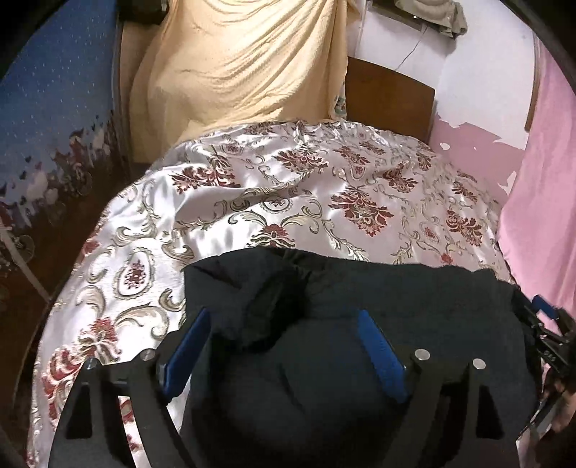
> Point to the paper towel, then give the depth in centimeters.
I'd need a view that shows the paper towel, and this one doesn't.
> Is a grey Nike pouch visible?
no
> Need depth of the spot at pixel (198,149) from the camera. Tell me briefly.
Approximately 47.0 centimeters.
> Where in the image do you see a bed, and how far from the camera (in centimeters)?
(251,201), 41.9 centimeters
